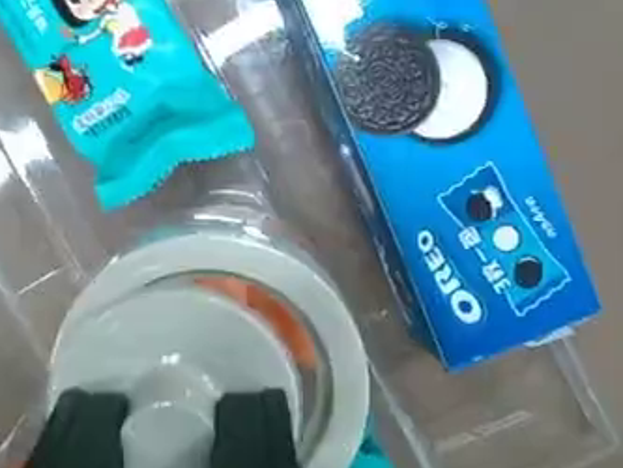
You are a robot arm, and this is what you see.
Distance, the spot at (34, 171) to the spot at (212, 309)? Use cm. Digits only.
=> 21.8
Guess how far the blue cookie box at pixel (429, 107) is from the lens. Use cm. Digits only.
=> 26.4
